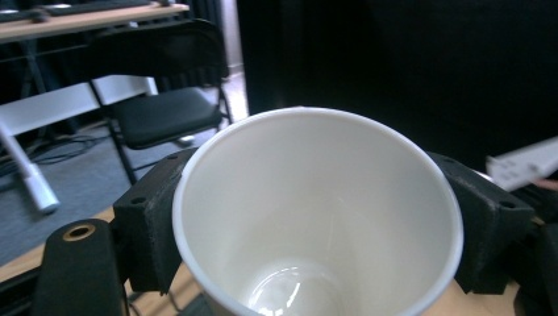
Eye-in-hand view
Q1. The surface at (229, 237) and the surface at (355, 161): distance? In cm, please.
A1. 5.1 centimeters.

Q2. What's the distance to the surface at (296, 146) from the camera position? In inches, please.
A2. 3.9 inches.

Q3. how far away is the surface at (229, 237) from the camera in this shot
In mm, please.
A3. 101 millimeters.

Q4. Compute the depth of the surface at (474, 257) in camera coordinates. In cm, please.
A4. 7.1 centimeters.

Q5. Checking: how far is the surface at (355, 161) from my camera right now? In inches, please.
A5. 3.8 inches.

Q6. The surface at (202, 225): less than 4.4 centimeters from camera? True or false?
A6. False.

